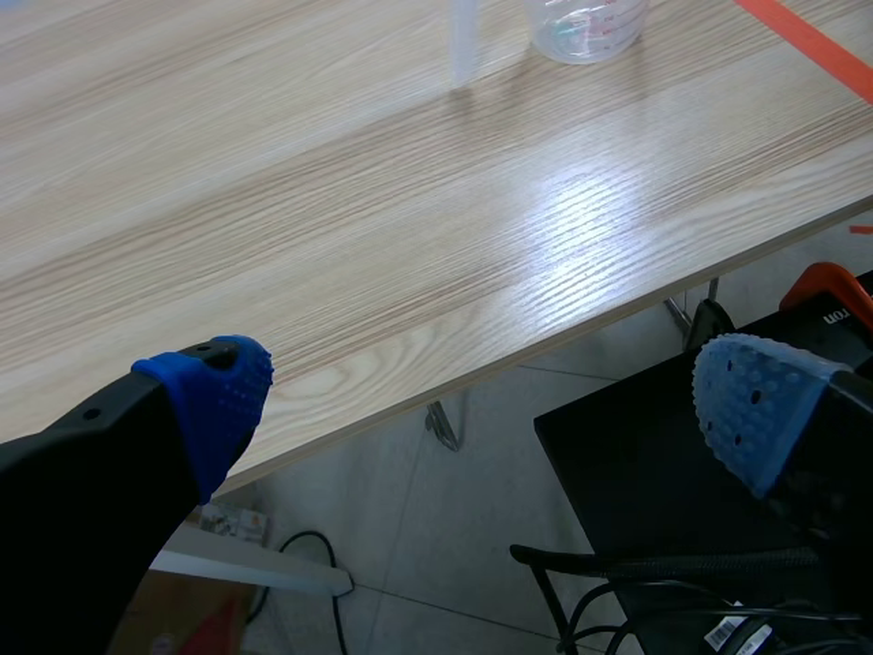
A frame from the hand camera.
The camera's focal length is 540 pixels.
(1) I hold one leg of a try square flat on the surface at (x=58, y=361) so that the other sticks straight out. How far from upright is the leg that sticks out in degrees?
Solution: 0 degrees
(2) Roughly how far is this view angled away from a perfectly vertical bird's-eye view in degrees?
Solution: 31 degrees
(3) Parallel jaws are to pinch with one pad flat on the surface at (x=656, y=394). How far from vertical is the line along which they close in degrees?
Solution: 4 degrees
